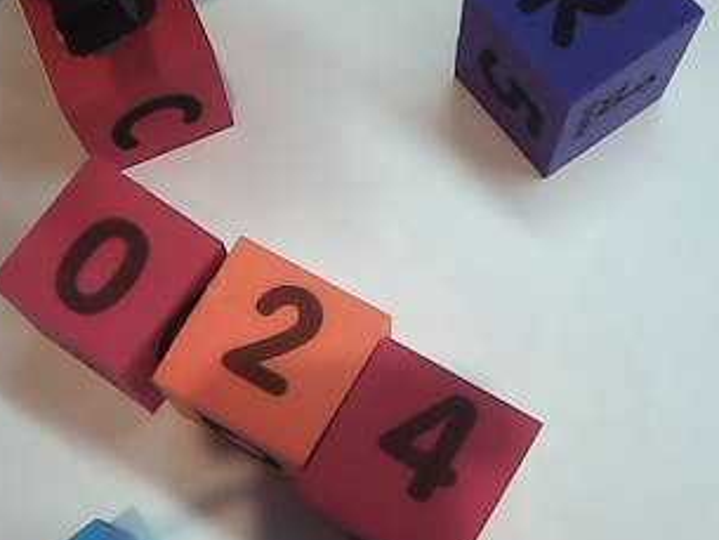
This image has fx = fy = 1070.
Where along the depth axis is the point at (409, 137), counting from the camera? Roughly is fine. It's roughly 378 millimeters from the lens.
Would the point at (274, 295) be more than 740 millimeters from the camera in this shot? no
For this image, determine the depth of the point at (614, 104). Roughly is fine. Estimated at 352 millimeters.
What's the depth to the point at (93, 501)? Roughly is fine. I'd say 336 millimeters.
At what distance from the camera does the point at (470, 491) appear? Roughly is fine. Estimated at 287 millimeters.
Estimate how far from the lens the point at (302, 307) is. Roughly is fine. It's 304 millimeters away.
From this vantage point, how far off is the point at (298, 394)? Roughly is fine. Roughly 295 millimeters from the viewpoint.
